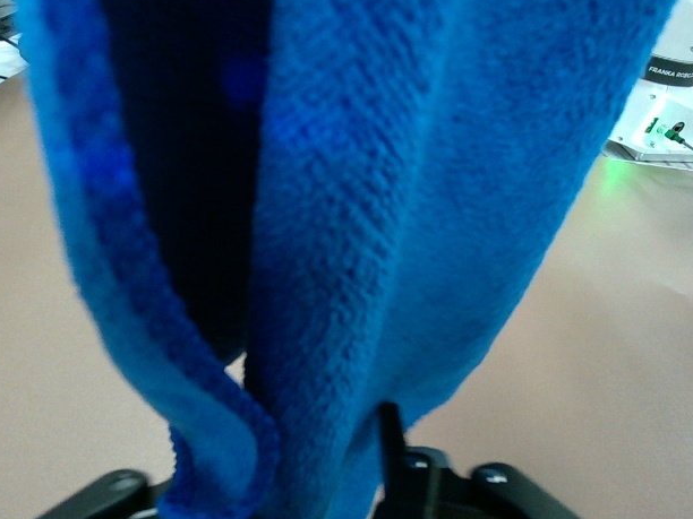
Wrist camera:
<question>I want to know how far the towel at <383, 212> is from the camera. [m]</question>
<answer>0.087m.</answer>
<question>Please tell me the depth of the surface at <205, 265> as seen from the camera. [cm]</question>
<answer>It's 12.0cm away.</answer>
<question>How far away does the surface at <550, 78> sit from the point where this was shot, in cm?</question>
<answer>I'd estimate 9.3cm.</answer>
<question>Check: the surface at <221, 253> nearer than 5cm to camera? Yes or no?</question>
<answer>no</answer>
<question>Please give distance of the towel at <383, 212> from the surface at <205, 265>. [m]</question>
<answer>Around 0.057m, point to point.</answer>
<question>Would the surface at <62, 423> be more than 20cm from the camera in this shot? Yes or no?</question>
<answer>yes</answer>
